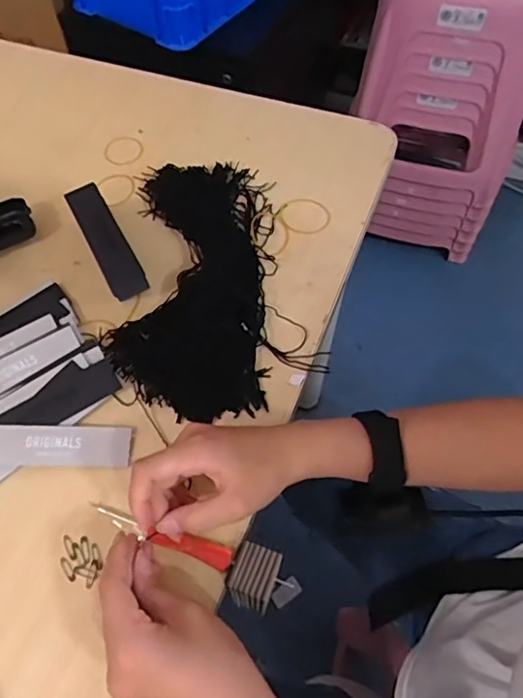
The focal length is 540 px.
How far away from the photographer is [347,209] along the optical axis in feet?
1.832

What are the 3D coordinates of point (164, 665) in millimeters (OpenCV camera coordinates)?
(-55, 175, 312)

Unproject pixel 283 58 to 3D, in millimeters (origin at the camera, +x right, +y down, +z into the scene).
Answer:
(56, -755, 1360)

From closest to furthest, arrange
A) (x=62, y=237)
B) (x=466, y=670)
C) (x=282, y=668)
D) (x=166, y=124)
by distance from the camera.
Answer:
(x=466, y=670)
(x=62, y=237)
(x=166, y=124)
(x=282, y=668)

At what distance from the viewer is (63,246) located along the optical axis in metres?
0.542

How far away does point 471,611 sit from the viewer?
0.515 m

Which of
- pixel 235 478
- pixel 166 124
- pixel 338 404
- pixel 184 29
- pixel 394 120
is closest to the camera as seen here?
pixel 235 478

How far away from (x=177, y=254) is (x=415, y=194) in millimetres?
860

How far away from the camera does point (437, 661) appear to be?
481mm

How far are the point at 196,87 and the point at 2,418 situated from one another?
1.509ft

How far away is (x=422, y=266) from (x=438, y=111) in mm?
374

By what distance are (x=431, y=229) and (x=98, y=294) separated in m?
1.005

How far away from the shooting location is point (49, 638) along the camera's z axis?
0.376 meters

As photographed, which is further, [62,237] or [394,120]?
[394,120]

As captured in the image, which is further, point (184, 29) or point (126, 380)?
point (184, 29)

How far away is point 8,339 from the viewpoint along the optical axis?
47.0cm

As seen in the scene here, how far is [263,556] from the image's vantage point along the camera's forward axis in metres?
0.392

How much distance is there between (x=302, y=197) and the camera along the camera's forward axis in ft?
1.861

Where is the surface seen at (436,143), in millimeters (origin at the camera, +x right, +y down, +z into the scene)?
(464, -547, 1427)

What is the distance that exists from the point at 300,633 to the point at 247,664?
30.43 inches

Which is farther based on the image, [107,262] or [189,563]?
[107,262]

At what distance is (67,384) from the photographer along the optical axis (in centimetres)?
45.3

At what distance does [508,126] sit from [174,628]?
3.690 ft
